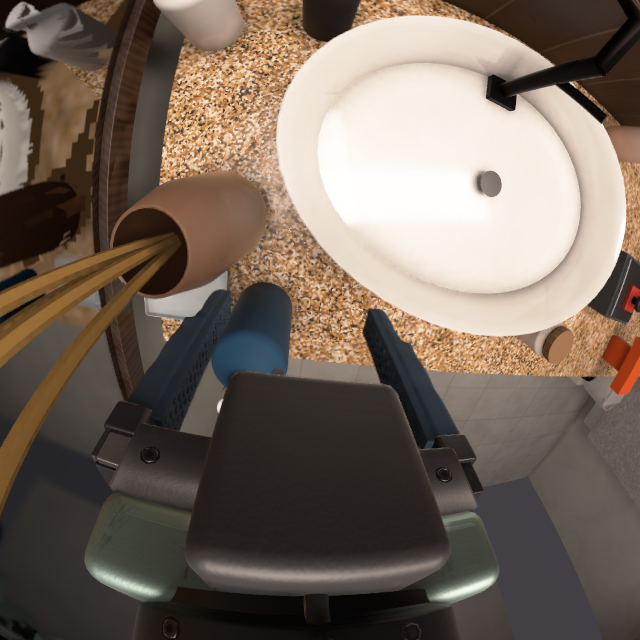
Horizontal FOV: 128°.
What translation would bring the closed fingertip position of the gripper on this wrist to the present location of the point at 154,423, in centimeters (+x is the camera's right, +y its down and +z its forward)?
(-3.7, 3.6, -9.6)

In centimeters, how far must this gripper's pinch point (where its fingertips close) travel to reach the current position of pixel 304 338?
29.1

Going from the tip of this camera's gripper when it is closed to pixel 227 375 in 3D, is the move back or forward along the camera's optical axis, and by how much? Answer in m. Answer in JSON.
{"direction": "forward", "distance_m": 0.096}

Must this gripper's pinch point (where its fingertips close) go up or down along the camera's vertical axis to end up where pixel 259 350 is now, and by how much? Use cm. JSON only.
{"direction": "down", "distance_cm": 3.4}

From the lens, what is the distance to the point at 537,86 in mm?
199

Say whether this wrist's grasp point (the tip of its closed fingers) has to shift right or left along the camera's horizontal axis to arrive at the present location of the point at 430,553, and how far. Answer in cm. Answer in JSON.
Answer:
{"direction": "right", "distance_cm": 2.5}

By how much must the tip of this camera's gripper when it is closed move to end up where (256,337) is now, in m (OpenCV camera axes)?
(-0.049, 0.022, 0.107)

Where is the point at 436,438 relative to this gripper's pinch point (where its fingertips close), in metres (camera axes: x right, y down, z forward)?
(0.049, 0.042, -0.087)

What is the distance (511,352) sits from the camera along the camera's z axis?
49.9 cm

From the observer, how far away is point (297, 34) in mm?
248

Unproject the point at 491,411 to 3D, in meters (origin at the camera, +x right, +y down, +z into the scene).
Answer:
(1.313, 0.701, 1.853)

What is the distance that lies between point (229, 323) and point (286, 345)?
2.65 inches

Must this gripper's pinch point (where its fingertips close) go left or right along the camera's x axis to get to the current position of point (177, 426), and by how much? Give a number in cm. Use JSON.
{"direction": "left", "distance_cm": 3.6}

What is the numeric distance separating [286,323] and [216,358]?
0.328 ft

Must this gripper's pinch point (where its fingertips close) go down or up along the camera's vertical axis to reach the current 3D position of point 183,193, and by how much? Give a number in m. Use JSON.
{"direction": "up", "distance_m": 0.086}

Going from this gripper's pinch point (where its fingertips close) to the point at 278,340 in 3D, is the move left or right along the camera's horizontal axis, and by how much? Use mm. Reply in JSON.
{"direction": "left", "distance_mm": 30}

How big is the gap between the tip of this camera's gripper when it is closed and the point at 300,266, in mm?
246

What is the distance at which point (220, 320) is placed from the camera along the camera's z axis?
13.9 cm

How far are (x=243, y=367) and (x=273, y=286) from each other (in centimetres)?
16.4

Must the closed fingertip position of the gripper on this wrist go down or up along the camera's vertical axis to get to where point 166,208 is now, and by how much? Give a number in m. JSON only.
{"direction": "up", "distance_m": 0.066}
